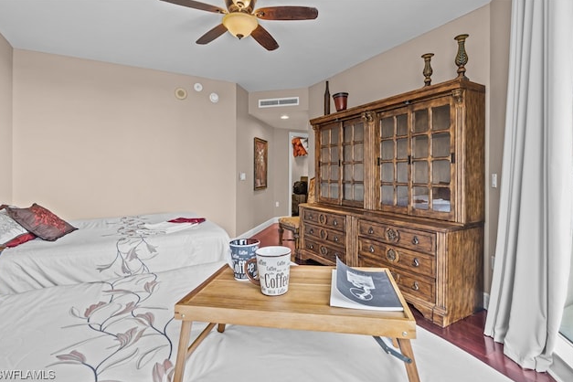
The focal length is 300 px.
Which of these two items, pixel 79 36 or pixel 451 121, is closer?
pixel 451 121

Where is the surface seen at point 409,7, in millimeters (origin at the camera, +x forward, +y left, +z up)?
(2488, -1036, 1539)

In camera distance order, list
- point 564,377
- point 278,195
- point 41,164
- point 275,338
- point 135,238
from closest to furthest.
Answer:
point 275,338 → point 564,377 → point 135,238 → point 41,164 → point 278,195

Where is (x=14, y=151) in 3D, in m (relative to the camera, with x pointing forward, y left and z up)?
(3.28, 3.05, 0.44)

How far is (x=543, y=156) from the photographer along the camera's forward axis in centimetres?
166

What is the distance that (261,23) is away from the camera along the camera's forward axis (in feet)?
9.13

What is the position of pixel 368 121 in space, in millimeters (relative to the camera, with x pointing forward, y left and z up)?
(2939, -816, 694)

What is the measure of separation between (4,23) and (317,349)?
3.90 metres

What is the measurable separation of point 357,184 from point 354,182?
57 millimetres

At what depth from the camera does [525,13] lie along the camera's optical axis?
1765mm

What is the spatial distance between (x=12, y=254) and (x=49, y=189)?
2.20 m

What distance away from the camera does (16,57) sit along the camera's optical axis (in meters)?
3.27

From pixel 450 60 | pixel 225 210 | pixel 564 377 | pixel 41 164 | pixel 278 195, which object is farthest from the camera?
pixel 278 195

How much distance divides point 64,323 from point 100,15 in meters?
2.71

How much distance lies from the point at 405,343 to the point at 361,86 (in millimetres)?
3464

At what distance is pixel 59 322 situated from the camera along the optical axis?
3.56 feet

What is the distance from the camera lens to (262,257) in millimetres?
933

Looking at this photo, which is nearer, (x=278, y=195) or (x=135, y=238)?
(x=135, y=238)

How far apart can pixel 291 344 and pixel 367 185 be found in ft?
7.37

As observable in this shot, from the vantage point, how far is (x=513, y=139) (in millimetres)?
1874

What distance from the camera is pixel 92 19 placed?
2.69 m

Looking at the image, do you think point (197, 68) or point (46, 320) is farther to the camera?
point (197, 68)

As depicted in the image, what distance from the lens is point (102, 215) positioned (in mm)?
3746
